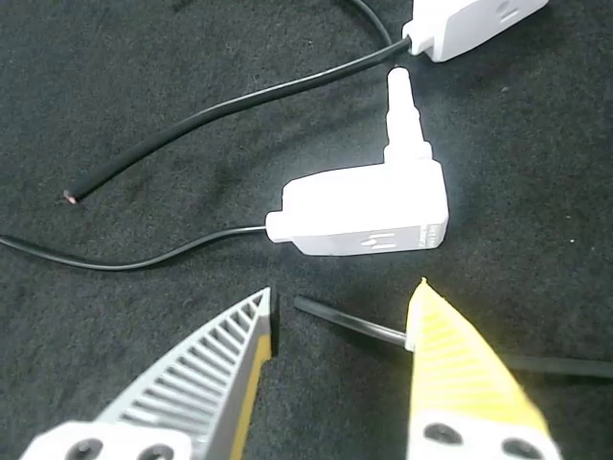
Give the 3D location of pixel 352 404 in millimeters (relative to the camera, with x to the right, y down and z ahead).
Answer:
(16, 59, 146)

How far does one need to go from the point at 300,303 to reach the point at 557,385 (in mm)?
86

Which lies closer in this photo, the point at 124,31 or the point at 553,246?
the point at 553,246

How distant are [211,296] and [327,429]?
0.064m

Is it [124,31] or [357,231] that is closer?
[357,231]

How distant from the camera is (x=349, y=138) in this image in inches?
6.86

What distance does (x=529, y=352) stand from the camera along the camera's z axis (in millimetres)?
138

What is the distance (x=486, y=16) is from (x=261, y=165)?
0.326 feet

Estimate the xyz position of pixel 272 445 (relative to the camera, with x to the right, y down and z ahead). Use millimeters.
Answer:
(-11, 73, 149)

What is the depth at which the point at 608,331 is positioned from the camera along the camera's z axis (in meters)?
0.135

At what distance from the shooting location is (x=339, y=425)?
0.146 m

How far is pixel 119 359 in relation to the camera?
0.170 m

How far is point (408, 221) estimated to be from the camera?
13.1cm

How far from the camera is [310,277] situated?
6.36 inches

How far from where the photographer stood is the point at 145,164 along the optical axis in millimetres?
193

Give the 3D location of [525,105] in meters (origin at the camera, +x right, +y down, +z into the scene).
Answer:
(0.081, -0.046, 0.160)

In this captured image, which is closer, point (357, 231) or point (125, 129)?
point (357, 231)

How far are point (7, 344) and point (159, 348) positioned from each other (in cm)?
7.2

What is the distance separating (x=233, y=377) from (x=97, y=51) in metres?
0.196

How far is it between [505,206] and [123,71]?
0.182 metres

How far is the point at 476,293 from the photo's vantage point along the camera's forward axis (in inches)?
5.77
